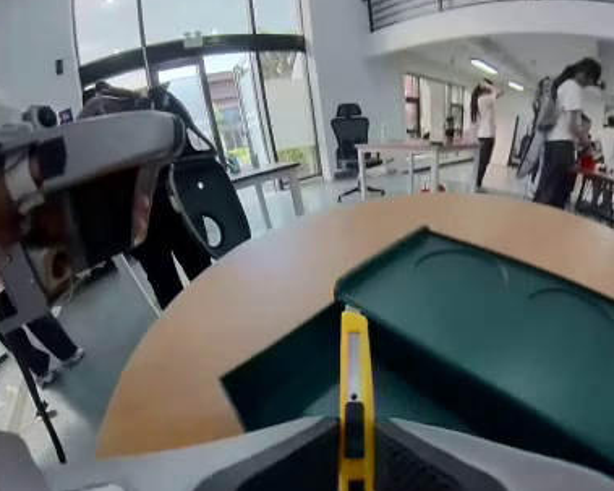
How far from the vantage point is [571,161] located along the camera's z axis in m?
1.202

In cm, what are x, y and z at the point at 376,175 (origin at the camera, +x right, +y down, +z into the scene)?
(125.6, -133.2, 445.9)

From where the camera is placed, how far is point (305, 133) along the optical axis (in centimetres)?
446.0

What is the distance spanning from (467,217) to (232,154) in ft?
13.803

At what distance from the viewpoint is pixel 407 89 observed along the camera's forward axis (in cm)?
474.2

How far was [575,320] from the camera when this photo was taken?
101 millimetres

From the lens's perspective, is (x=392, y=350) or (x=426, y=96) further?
(x=426, y=96)

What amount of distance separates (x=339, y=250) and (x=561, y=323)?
1.095ft

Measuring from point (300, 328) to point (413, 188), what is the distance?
3620 millimetres

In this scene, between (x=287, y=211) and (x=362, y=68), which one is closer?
(x=287, y=211)

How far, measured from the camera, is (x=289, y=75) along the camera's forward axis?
13.077 ft

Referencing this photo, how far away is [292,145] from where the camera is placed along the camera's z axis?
4422 millimetres

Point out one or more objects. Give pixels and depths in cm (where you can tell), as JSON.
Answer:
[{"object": "box", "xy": [533, 349], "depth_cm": 9.7}, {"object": "utility knife", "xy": [353, 358]}]

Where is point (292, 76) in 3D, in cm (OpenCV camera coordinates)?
(-33.9, -290.9, 401.7)

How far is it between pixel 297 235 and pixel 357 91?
4.837 metres

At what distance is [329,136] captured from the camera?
4358 millimetres

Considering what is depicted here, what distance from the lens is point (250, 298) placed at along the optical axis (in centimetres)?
33.1

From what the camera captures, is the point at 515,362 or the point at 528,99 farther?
the point at 528,99
